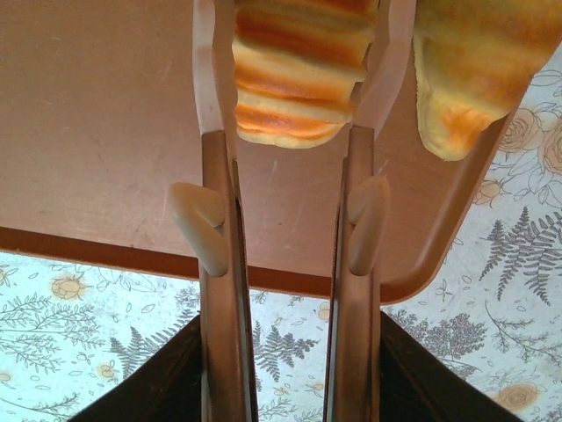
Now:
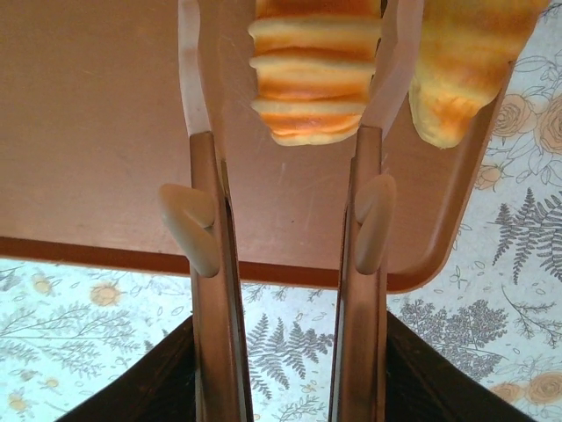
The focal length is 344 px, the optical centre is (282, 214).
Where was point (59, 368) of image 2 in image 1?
[12, 362]
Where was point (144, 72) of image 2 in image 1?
[124, 45]
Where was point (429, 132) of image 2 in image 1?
[436, 142]
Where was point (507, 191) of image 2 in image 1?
[504, 208]
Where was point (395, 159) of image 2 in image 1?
[395, 167]
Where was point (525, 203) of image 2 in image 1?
[519, 221]
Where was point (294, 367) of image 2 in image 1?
[268, 371]
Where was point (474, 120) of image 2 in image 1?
[483, 134]
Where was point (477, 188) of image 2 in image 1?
[474, 203]
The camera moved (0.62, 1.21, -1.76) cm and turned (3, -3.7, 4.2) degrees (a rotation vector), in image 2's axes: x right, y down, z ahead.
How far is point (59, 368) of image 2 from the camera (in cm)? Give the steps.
In image 1: (12, 362)
Lens distortion: small
Corrected for the turn = (12, 362) rotated by (-3, 3.7, -4.2) degrees = (52, 395)
Disparity in y = 395 − 368 = 27 px
Pixels from centre = 395 − 214 = 181 px
Depth = (focal length × move down − pixels from centre × move ahead) / disparity = (344 × 1.21 − 181 × (-1.76)) / 27 = (416.24 − (-318.56)) / 27 = 734.8 / 27 = 27.2 cm
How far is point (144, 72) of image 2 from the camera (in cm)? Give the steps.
In image 1: (124, 45)
Lens distortion: small
Corrected for the turn = (124, 45) rotated by (-3, 3.7, -4.2) degrees = (143, 82)
Disparity in y = 82 − 72 = 10 px
Pixels from centre = 82 − 214 = -132 px
Depth = (focal length × move down − pixels from centre × move ahead) / disparity = (344 × 1.21 − (-132) × (-1.76)) / 10 = (416.24 − 232.32) / 10 = 183.92 / 10 = 18.4 cm
